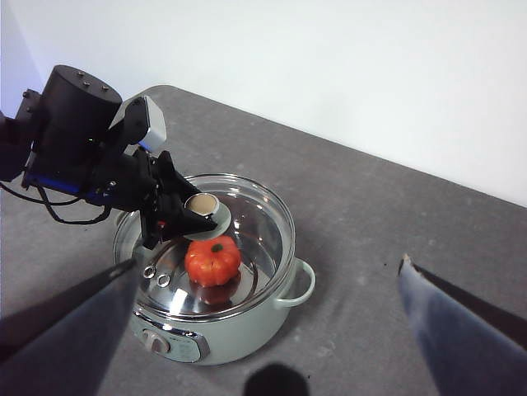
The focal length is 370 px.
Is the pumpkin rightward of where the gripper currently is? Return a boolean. false
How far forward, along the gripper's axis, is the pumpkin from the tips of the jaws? 34.5 cm
